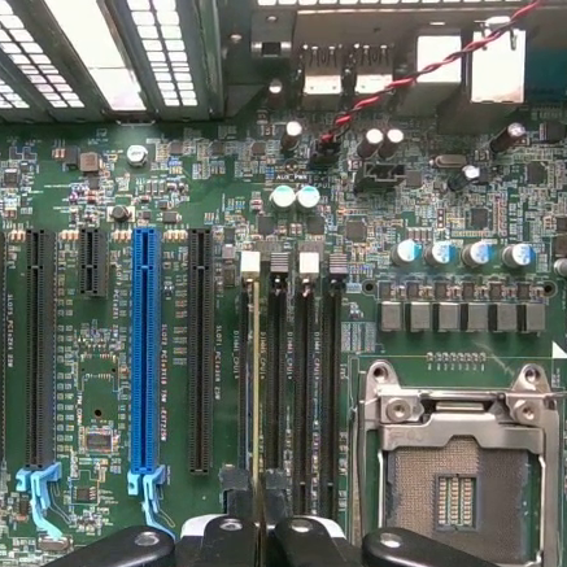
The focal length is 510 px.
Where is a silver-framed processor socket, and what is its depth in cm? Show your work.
Location: (454, 480)
Endpoints: (356, 470), (560, 474)
Size in the image = sqrt((560 - 356)^2 + (474 - 470)^2) = 204 px
Actual size ≈ 7.6 cm
Depth = focal length * actual size / size in the image = 510 * 7.6 / 204 = 19.0 cm
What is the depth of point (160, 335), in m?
0.195
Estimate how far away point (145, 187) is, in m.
0.197
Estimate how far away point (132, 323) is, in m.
0.188
